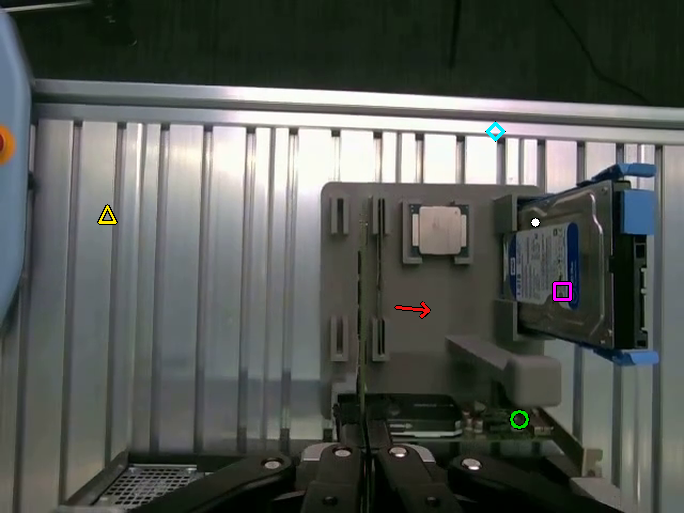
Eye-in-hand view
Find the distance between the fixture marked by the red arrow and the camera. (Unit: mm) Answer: 387 mm.
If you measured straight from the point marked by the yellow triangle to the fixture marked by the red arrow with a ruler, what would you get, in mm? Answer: 307 mm.
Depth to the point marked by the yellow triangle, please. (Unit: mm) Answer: 384 mm.
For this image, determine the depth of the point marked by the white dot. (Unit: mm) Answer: 327 mm.
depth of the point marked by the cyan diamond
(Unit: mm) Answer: 403 mm.
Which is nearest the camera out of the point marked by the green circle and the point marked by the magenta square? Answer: The point marked by the magenta square.
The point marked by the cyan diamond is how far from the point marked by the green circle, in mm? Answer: 261 mm.
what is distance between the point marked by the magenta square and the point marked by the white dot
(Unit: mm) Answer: 62 mm.
